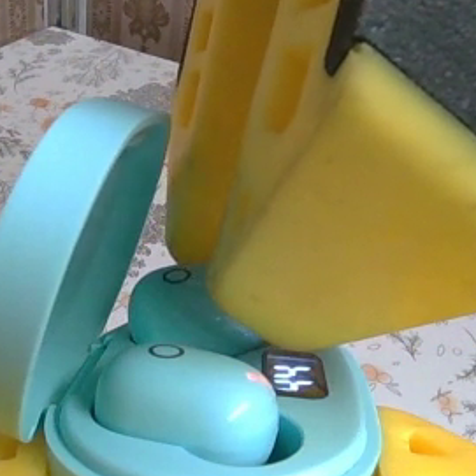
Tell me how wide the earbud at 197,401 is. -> 11 mm.
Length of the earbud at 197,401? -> 20 mm.
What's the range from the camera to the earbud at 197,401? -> 72 mm.
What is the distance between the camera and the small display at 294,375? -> 89 mm.
